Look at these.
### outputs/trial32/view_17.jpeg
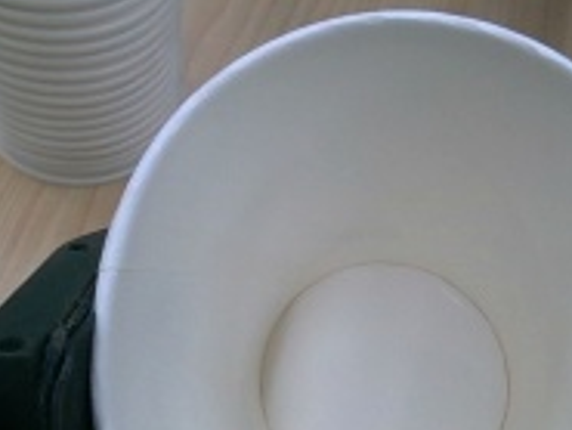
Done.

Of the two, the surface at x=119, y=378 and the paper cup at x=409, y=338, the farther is the paper cup at x=409, y=338.
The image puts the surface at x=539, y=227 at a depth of ninety-four millimetres.
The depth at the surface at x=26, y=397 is sixty-seven millimetres.
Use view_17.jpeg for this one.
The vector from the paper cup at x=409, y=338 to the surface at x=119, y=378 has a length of fifty-nine millimetres.
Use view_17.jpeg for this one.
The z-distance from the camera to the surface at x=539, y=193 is ninety-one millimetres.
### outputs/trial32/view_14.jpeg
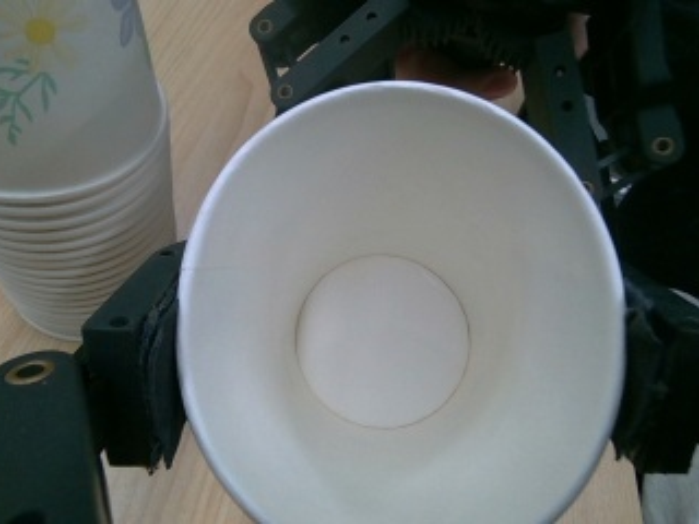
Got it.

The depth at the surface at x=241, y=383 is eighty-five millimetres.
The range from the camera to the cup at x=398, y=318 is one hundred nineteen millimetres.
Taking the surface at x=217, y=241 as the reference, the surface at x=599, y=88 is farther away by fifty-eight millimetres.
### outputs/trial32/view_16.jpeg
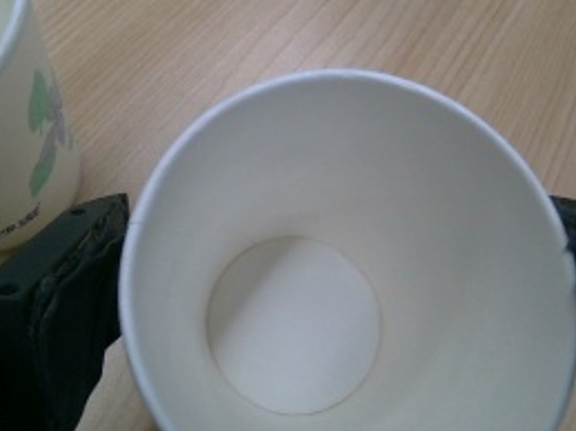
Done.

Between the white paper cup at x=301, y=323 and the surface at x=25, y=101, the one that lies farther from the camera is the white paper cup at x=301, y=323.
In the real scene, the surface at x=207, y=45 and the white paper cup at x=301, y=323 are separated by one hundred six millimetres, point to point.
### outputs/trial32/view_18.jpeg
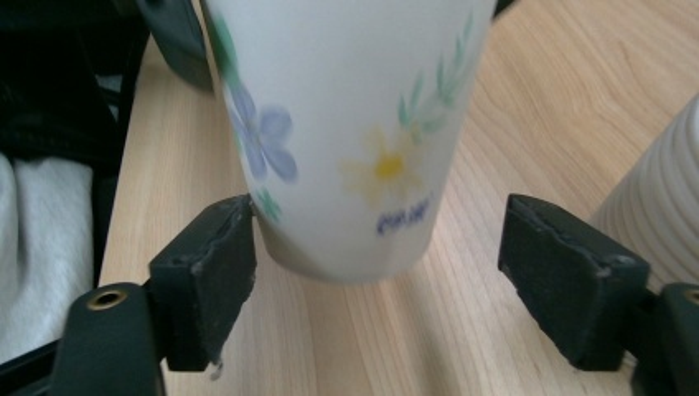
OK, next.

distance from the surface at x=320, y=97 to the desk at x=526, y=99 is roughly one hundred ninety-eight millimetres
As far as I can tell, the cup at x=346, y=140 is seventy-five millimetres from the camera.
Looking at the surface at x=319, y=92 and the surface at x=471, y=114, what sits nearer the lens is the surface at x=319, y=92.
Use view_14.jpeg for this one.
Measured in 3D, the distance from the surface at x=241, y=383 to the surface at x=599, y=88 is one hundred twenty-seven millimetres.
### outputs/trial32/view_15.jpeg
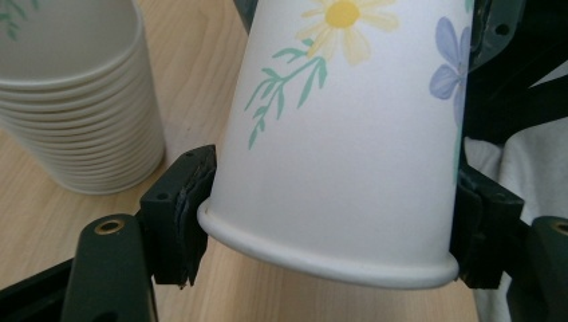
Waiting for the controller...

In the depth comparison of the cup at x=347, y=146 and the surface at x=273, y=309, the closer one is the cup at x=347, y=146.
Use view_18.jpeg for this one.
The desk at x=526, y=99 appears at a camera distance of two hundred twenty-four millimetres.
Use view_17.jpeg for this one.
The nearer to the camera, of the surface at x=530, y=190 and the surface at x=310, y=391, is the surface at x=530, y=190.
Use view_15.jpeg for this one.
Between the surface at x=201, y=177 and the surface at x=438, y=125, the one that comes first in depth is the surface at x=438, y=125.
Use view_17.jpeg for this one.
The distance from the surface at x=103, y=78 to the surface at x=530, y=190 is one hundred forty-eight millimetres.
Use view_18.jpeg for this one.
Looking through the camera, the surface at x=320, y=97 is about seventy millimetres away.
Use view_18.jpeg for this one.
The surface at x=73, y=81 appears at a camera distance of three hundred four millimetres.
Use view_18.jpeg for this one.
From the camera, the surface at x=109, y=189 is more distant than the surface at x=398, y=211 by two hundred seven millimetres.
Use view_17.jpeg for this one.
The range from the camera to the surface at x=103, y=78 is two hundred five millimetres.
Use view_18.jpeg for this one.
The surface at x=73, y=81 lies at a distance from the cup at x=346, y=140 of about three hundred forty millimetres.
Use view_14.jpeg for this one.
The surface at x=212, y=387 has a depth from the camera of seventy-seven millimetres.
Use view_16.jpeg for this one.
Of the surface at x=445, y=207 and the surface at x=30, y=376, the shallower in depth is the surface at x=30, y=376.
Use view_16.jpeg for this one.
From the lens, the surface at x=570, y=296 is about seventy-seven millimetres away.
